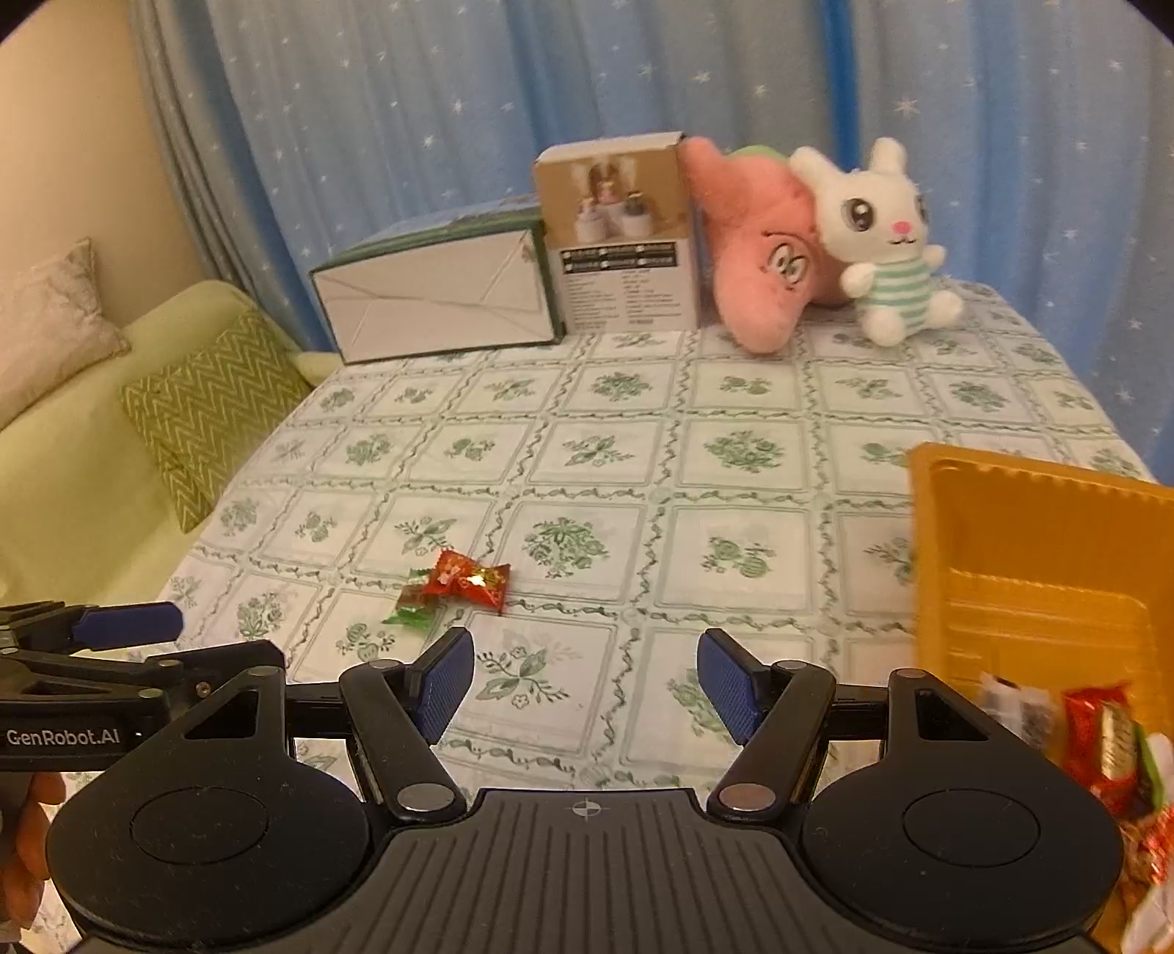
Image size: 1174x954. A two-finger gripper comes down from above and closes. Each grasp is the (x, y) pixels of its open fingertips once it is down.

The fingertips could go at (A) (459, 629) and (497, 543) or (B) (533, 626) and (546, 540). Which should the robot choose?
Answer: A

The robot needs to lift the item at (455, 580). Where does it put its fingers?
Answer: [[434, 639], [459, 547]]

